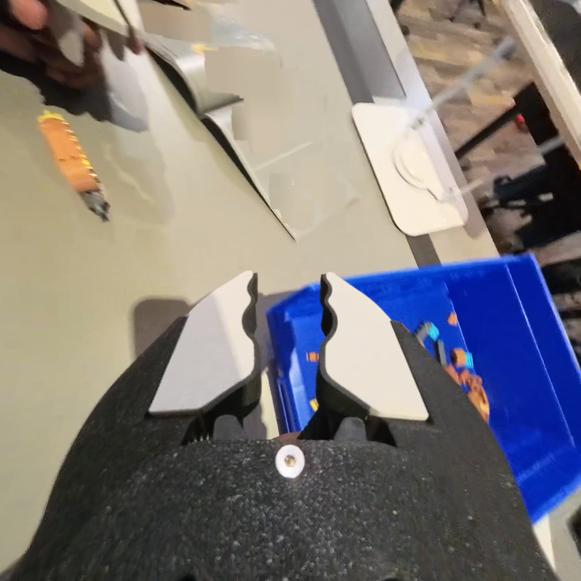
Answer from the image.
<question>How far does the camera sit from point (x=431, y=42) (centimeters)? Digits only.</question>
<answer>212.8</answer>
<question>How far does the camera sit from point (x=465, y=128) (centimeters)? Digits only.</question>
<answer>198.5</answer>
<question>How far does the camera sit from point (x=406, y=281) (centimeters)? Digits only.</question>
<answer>22.8</answer>
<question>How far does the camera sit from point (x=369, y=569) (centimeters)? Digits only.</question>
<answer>3.8</answer>
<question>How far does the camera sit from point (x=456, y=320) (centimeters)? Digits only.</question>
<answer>34.7</answer>
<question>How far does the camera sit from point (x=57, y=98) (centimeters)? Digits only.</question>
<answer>24.3</answer>
